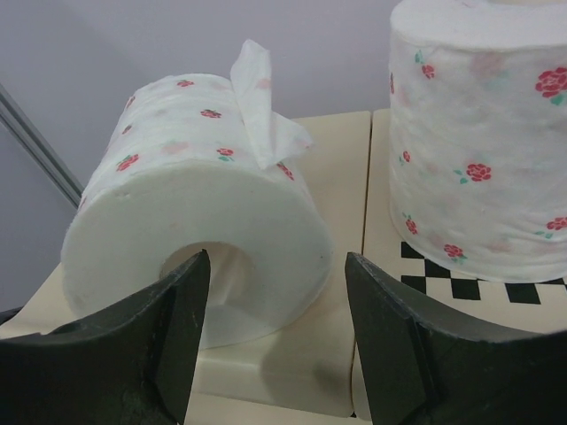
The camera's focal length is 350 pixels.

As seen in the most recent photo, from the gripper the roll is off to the left.
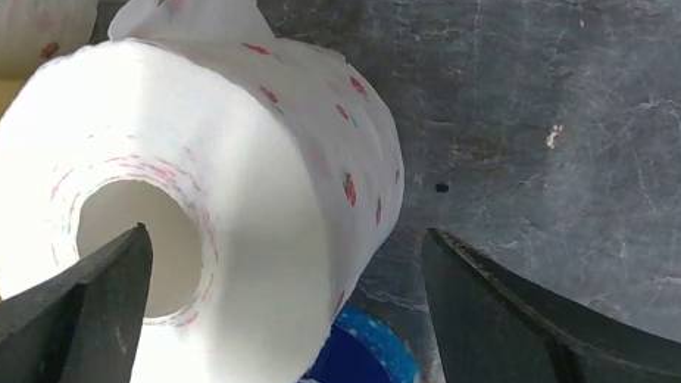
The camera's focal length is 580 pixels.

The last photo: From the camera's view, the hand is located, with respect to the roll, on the right.
